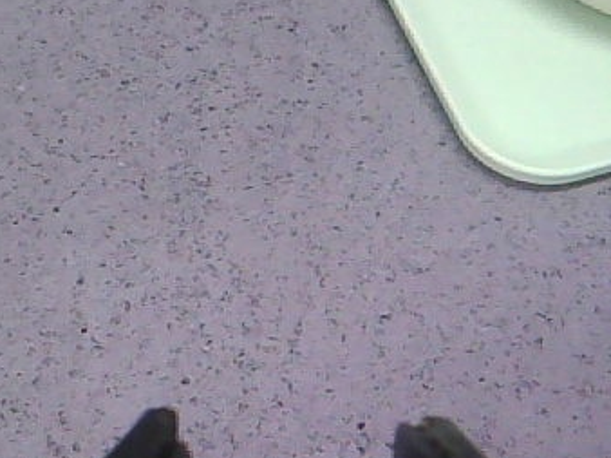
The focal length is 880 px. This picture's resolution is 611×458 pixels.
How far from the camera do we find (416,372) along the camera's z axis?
0.297m

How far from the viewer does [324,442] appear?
28.2 cm

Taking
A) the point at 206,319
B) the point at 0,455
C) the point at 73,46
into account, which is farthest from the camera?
the point at 73,46

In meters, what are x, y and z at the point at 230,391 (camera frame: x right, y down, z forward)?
(-0.025, 0.054, 0.291)

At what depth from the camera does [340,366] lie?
297 millimetres

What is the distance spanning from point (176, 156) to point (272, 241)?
2.11 inches

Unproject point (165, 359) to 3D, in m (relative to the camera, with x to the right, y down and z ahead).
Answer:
(-0.047, 0.044, 0.297)

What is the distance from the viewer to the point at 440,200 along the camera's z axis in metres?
0.336

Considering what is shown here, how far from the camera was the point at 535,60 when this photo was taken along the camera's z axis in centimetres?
37.4

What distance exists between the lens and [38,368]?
294 millimetres

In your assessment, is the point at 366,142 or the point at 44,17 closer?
the point at 366,142

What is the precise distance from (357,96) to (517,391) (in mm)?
138

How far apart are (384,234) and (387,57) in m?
0.089

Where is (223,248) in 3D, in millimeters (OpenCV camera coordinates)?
(-30, 7, 322)

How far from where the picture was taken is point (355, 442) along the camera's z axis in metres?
0.283

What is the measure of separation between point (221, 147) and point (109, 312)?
8.1cm

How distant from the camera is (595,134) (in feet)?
1.161

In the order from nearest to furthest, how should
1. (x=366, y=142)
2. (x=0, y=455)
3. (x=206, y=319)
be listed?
(x=0, y=455) < (x=206, y=319) < (x=366, y=142)

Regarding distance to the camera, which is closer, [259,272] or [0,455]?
[0,455]

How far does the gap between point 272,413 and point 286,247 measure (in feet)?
0.212

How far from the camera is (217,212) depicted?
33.0cm

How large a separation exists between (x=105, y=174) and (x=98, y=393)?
0.293ft
